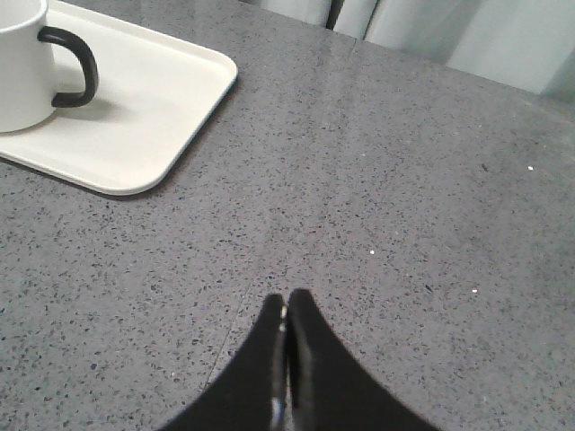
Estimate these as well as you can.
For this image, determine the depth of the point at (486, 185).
0.421 metres

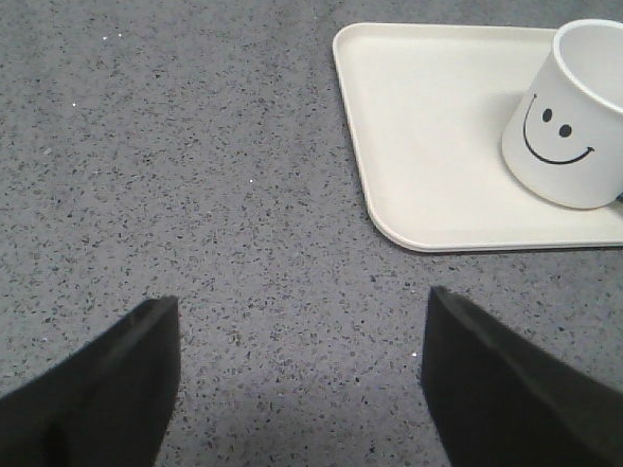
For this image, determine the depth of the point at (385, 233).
0.315 metres

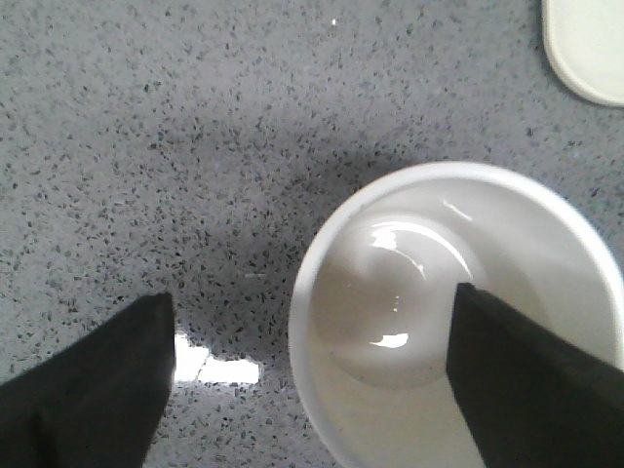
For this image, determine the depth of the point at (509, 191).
0.138 metres

